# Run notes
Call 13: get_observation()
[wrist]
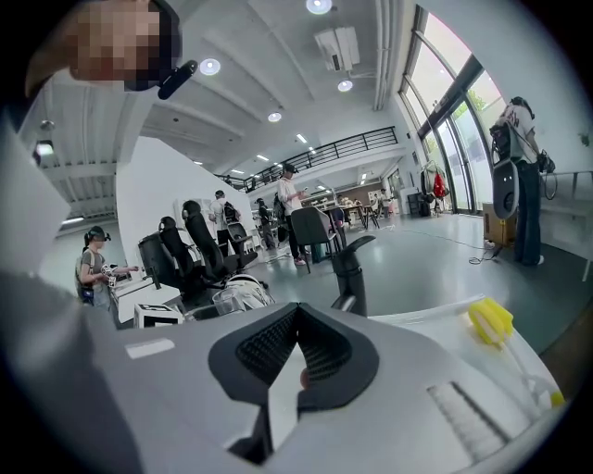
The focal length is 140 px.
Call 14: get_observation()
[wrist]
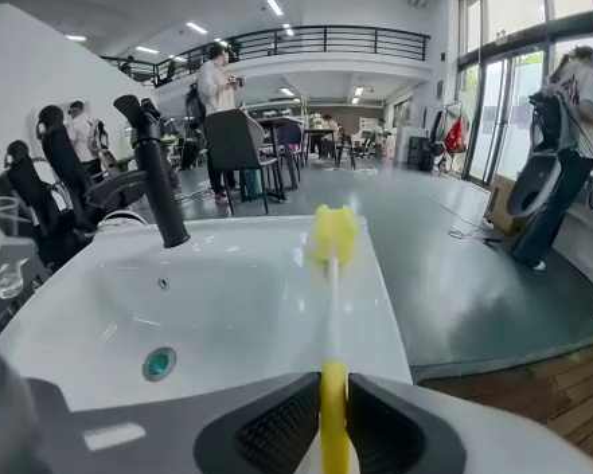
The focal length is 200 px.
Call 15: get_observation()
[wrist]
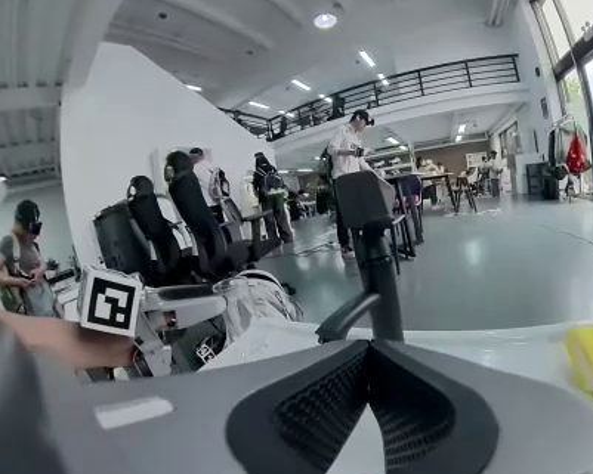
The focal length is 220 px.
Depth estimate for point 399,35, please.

4.16 m.

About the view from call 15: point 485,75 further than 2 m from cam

Yes.

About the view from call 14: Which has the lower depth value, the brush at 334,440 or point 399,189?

The brush at 334,440.

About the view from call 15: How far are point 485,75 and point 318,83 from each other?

5.07 m.

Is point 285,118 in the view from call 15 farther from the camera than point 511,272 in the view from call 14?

Yes.

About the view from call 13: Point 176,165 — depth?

2.69 m.

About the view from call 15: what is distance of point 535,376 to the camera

0.13 m.

